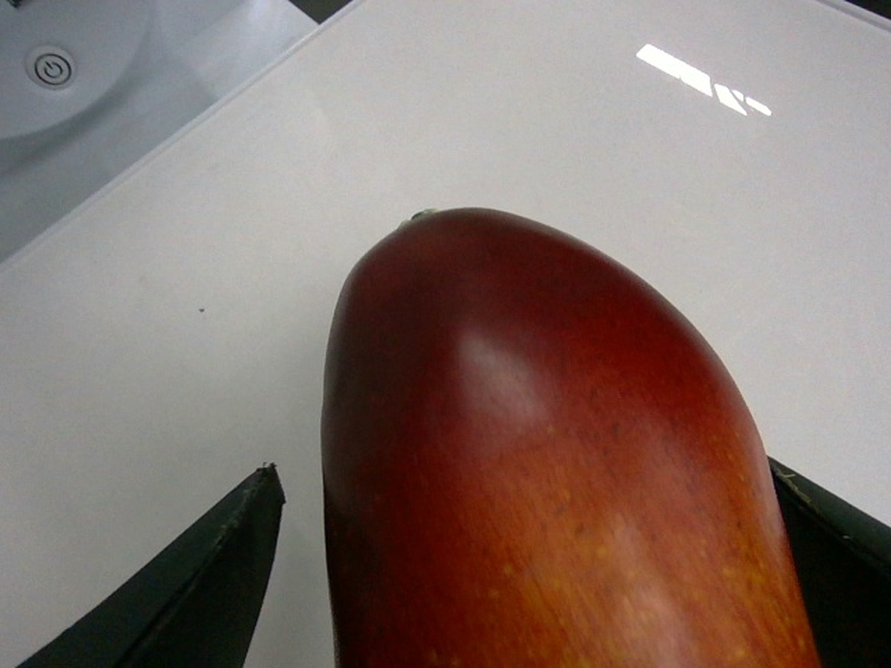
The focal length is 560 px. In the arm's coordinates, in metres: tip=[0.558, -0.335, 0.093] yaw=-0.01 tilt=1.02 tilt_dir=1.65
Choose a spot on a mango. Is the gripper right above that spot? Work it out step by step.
Mango: pixel (529, 446)
Spot straight below the gripper: (506, 472)
Error right in the picture ~ 0.006 m
Error up in the picture ~ -0.006 m (measured parallel to the ground, though from here the point appears above the landing spot)
Picture right, in the arm's axes = (cos(yaw), sin(yaw)) = (cos(-0.01), sin(-0.01)) = (1.000, -0.010)
Picture up, in the arm's axes = (-sin(yaw), cos(yaw)) = (0.010, 1.000)
Move = error right * picture right + error up * picture up = 0.006 * (1.000, -0.010) + (-0.006) * (0.010, 1.000) = (0.006, -0.006) m
Target = tip + move = (0.558, -0.335) + (0.006, -0.006) = (0.564, -0.341) m
Distance to move = sqrt(0.006**2 + (-0.006)**2) = 0.008 m
Lined up (within 0.02 m)? 0.008 < 0.02, so yes
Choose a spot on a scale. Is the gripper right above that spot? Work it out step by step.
Scale: pixel (167, 279)
Spot straight below the gripper: (506, 472)
Error right in the picture ~ -0.086 m
Error up in the picture ~ 0.059 m
Picture right, in the arm's axes = (cos(yaw), sin(yaw)) = (cos(-0.01), sin(-0.01)) = (1.000, -0.010)
Picture up, in the arm's axes = (-sin(yaw), cos(yaw)) = (0.010, 1.000)
Move = error right * picture right + error up * picture up = -0.086 * (1.000, -0.010) + 0.059 * (0.010, 1.000) = (-0.085, 0.060) m
Target = tip + move = (0.558, -0.335) + (-0.085, 0.060) = (0.473, -0.275) m
Distance to move = sqrt((-0.085)**2 + 0.060**2) = 0.104 m
Lined up (within 0.02 m)? 0.104 >= 0.02, so no
